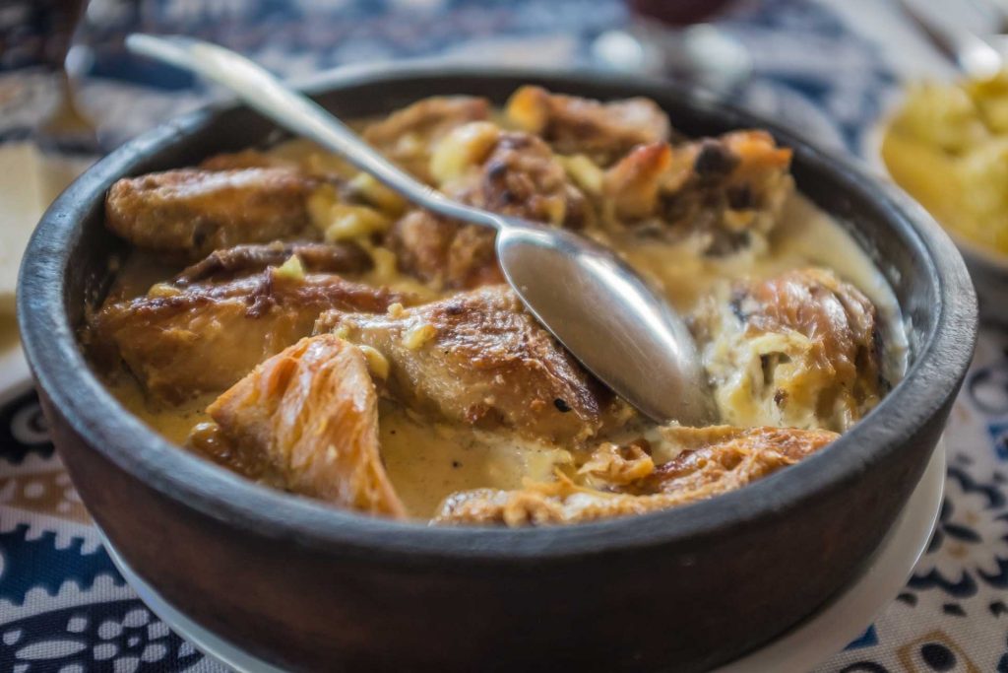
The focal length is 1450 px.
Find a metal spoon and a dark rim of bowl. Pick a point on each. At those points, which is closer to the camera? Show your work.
Metal spoon: pixel (526, 252), depth ≈ 37.3 cm
Dark rim of bowl: pixel (476, 544), depth ≈ 27.4 cm
Comparison: 27.4 < 37.3
Closer to the camera: dark rim of bowl
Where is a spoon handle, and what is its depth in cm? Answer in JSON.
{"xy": [295, 115], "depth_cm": 40.7}
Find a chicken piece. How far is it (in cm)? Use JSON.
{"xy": [649, 487], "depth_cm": 31.8}
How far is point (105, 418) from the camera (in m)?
0.29
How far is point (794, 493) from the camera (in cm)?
28.8
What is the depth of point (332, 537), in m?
0.27
